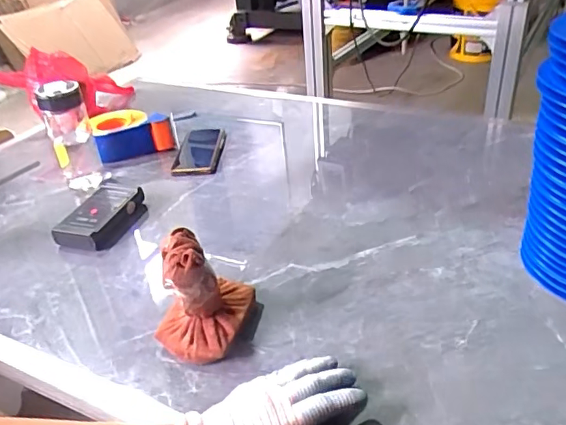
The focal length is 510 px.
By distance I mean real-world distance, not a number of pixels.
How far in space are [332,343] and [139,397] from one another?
0.672 feet

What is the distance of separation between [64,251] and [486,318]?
0.554 meters

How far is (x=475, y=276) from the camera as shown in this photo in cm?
61.6

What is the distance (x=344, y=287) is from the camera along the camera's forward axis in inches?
24.45

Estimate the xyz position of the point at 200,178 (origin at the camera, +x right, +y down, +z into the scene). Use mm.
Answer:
(-138, -57, 856)

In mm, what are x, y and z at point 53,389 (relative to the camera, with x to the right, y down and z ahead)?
(-240, 184, 546)

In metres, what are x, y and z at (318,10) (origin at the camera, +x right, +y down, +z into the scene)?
(0.094, -0.537, 1.339)

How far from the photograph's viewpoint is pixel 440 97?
2023 mm

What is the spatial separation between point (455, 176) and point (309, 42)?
3.021 ft

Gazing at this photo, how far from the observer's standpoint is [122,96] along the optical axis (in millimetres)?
1166

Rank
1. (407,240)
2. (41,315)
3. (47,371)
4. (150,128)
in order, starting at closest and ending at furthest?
(47,371) < (41,315) < (407,240) < (150,128)

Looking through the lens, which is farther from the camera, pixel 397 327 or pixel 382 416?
pixel 397 327

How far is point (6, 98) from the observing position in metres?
2.124

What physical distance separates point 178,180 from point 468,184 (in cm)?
47.1

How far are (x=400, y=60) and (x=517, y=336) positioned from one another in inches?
65.42

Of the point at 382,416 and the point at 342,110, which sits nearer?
the point at 382,416

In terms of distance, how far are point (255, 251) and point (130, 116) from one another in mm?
428

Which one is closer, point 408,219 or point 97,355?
point 97,355

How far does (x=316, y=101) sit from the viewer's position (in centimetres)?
107.2

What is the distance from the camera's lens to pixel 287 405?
448mm

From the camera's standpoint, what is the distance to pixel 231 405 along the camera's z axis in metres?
0.461

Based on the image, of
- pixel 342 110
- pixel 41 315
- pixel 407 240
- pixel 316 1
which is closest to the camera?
pixel 41 315

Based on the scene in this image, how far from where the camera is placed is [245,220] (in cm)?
75.2
